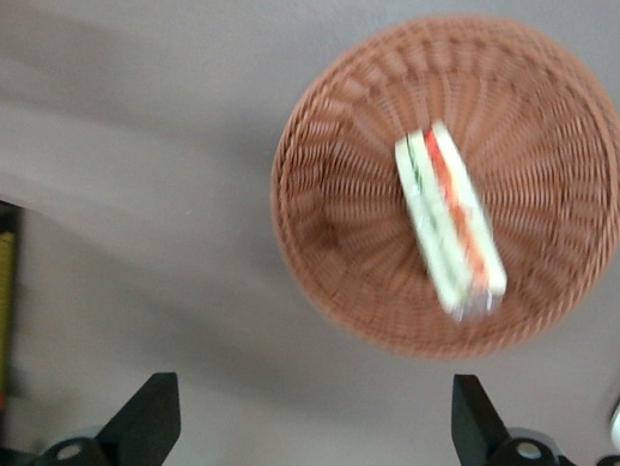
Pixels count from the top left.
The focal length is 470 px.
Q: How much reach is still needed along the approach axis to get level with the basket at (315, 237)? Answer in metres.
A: 0.275
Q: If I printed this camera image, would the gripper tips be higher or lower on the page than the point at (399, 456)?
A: higher
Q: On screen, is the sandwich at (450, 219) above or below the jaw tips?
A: above
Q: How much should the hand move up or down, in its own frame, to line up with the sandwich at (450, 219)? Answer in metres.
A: up by 0.029
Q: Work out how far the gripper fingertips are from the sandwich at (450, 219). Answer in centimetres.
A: 21.5
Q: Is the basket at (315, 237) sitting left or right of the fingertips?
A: left
